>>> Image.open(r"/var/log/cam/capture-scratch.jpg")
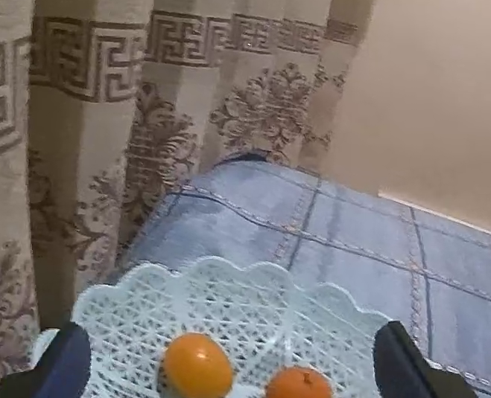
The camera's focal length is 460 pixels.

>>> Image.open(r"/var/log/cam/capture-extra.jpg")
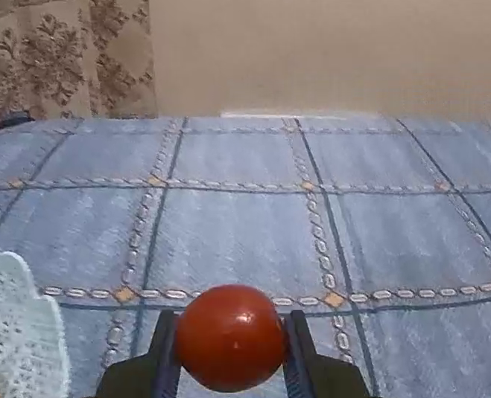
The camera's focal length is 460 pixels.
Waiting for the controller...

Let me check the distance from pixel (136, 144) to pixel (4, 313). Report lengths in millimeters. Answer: 261 mm
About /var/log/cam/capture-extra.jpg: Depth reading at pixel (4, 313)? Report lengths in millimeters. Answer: 211 mm
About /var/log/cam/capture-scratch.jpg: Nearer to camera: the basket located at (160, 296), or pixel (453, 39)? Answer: The basket located at (160, 296)
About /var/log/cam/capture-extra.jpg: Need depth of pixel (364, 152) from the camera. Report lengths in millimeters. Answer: 445 mm
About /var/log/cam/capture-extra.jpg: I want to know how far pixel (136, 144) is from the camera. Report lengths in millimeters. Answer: 445 mm
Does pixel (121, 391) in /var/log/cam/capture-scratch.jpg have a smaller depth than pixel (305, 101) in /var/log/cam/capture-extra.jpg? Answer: Yep
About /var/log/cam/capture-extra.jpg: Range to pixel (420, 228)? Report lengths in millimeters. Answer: 332 mm
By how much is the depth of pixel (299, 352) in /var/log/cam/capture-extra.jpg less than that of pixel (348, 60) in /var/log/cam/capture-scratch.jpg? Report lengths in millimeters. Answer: 988 mm
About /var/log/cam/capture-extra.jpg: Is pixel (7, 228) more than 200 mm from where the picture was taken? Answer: Yep
